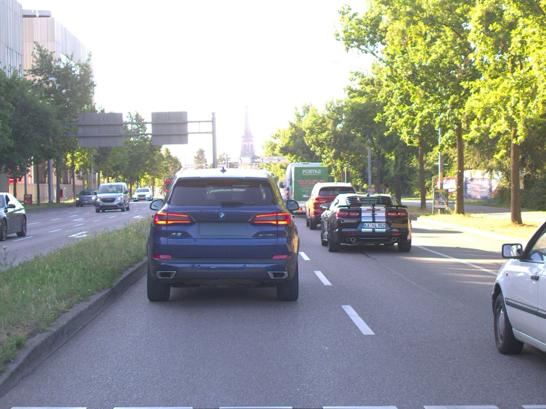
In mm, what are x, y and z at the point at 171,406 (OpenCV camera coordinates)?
(-710, 1399, 8136)

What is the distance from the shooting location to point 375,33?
159 feet

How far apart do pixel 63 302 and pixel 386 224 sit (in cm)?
1347

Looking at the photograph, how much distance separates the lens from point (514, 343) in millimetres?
10183

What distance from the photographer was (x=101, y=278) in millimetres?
15933

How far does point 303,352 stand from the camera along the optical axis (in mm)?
10789

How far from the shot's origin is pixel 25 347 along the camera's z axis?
31.7 ft

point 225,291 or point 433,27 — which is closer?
point 225,291

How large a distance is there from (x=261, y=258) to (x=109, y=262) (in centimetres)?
522

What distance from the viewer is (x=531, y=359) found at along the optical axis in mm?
9917

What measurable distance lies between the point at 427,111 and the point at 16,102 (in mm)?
37594

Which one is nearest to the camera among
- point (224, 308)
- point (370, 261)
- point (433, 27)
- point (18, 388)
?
point (18, 388)

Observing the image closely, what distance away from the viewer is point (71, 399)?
8.42 m

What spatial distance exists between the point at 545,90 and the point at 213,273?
1856 centimetres

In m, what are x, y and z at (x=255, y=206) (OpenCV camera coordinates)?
(-0.21, 0.02, 14.06)

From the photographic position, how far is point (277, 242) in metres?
14.0

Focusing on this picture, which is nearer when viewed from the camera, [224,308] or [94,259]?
[224,308]

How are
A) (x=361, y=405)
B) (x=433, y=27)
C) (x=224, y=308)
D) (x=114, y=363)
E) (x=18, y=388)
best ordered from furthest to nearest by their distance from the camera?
1. (x=433, y=27)
2. (x=224, y=308)
3. (x=114, y=363)
4. (x=18, y=388)
5. (x=361, y=405)

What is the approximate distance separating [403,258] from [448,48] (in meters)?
14.6

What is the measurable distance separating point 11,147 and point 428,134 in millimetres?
31325

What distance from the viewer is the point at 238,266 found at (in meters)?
13.9

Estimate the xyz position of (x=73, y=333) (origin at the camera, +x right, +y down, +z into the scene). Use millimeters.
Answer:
(-1953, 1263, 11470)

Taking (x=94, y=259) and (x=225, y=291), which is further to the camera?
(x=94, y=259)
